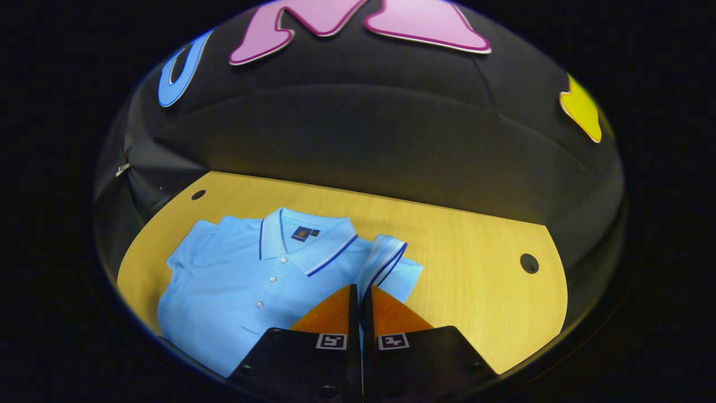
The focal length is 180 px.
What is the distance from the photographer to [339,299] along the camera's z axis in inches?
4.26

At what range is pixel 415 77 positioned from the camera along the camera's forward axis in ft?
0.489

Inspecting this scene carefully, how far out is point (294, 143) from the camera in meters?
0.290

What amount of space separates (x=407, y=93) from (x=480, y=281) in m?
0.306

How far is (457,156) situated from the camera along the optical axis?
9.15 inches

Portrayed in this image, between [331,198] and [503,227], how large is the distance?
0.366 m

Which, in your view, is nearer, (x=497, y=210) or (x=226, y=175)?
(x=497, y=210)

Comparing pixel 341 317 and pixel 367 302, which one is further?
pixel 367 302

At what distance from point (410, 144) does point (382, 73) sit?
4.86 inches

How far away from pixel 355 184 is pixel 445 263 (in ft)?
0.777

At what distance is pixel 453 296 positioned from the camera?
0.186m

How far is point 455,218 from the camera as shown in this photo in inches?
12.20

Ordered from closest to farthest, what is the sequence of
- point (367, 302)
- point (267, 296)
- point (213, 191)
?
point (367, 302) < point (267, 296) < point (213, 191)

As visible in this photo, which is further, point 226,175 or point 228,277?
point 226,175

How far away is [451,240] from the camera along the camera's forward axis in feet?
0.866

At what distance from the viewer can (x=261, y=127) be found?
0.263 m

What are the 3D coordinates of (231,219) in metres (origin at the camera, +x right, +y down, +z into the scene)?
(-0.262, 0.031, 0.299)

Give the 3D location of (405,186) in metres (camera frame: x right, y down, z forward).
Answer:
(0.087, -0.042, 0.323)

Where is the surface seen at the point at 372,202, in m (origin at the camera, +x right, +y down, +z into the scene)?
(0.026, -0.007, 0.354)

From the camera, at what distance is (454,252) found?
244 millimetres

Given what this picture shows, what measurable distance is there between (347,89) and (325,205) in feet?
0.793

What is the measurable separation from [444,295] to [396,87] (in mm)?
303

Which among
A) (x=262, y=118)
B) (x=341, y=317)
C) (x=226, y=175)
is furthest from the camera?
(x=226, y=175)
